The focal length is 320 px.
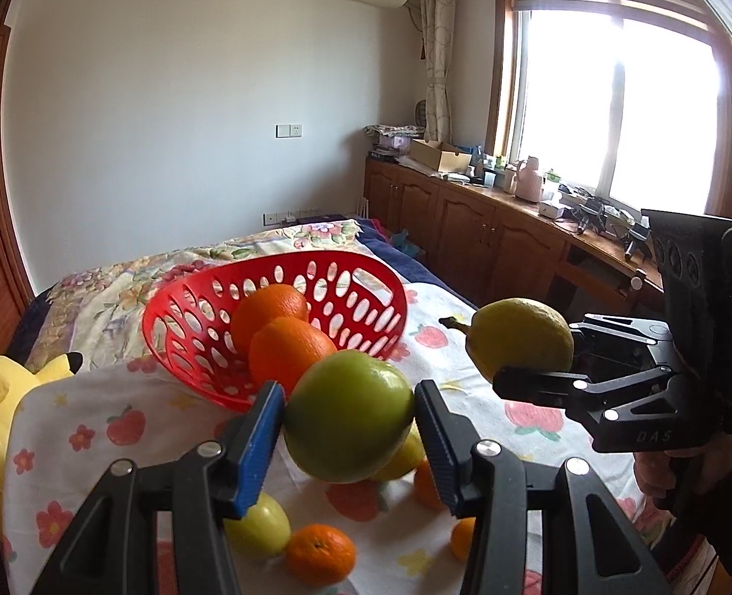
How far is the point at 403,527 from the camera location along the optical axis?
7.67 inches

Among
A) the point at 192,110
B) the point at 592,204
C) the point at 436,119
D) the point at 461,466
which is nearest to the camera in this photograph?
the point at 461,466

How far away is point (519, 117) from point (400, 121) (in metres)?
0.916

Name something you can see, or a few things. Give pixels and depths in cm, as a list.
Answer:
- red basket (191, 321): 30.1 cm
- green apple (348, 416): 9.8 cm
- floral tablecloth (429, 309): 46.7 cm
- mandarin (322, 554): 14.3 cm
- yellow-green pear (521, 336): 15.4 cm

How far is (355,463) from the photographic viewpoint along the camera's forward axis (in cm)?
9.8

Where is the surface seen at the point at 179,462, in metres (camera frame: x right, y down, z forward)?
(-0.048, 0.043, 0.063)

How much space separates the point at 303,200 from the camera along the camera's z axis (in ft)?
6.888

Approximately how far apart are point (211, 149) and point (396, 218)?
1282 millimetres

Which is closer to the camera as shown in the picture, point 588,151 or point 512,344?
point 512,344

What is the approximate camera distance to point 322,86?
67.51 inches

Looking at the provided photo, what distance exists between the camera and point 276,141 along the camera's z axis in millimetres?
1782

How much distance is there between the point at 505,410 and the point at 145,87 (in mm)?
2114

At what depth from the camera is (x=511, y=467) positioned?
0.066 meters

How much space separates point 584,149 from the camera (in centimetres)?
129.9

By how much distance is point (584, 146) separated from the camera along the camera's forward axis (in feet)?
4.232

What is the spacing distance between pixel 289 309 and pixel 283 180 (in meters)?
1.880

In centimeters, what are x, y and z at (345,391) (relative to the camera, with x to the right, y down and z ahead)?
(-0.7, 3.1, 10.2)

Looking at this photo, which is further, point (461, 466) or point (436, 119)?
point (436, 119)
